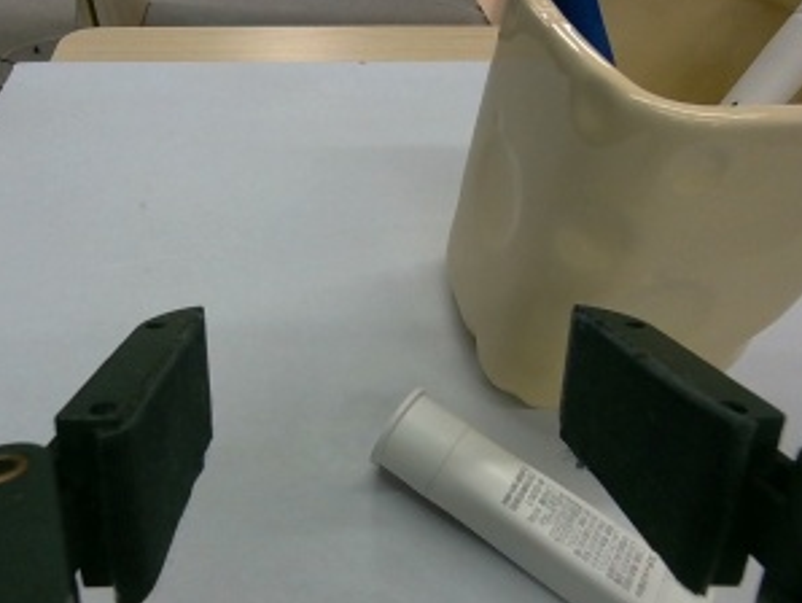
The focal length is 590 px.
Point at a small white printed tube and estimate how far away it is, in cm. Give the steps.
Location: (582, 553)
Endpoints: (519, 564), (567, 493)
Size in pixels = √((567 − 519)² + (564 − 493)²) = 86 px
Physical size ≈ 2.3 cm
Depth = focal length × physical size / size in pixels = 590 × 2.3 / 86 = 15.8 cm
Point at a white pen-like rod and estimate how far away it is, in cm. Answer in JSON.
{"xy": [789, 76], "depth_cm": 14.3}
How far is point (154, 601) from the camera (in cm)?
15.2
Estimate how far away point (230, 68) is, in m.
0.342
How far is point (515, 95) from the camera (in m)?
0.151
